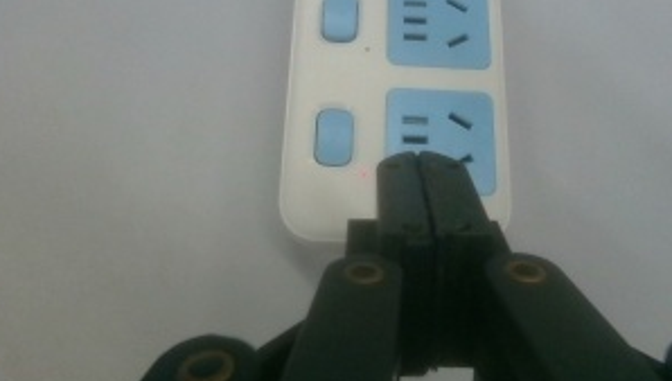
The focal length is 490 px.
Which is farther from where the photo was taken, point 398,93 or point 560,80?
point 560,80

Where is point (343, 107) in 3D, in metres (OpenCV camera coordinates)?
(0.003, -0.026, 0.154)

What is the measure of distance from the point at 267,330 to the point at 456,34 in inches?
4.59

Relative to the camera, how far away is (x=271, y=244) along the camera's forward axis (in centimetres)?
17.3

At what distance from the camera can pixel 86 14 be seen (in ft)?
0.634

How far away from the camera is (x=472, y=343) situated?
0.264 ft

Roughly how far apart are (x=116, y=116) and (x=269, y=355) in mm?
146

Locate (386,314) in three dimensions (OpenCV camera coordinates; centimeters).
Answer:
(0.7, 1.6, 6.5)

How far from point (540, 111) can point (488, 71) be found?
4.1cm

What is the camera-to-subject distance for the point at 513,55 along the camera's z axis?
0.613ft

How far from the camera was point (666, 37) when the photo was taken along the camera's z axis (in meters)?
0.188

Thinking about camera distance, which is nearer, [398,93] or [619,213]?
[398,93]

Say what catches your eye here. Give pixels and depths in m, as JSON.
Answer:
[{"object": "power strip", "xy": [393, 59], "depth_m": 0.156}]

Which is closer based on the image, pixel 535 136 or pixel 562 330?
pixel 562 330

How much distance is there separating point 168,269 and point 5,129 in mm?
79

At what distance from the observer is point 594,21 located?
19.0 centimetres

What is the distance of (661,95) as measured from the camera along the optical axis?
183 millimetres

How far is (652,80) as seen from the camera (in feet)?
0.604
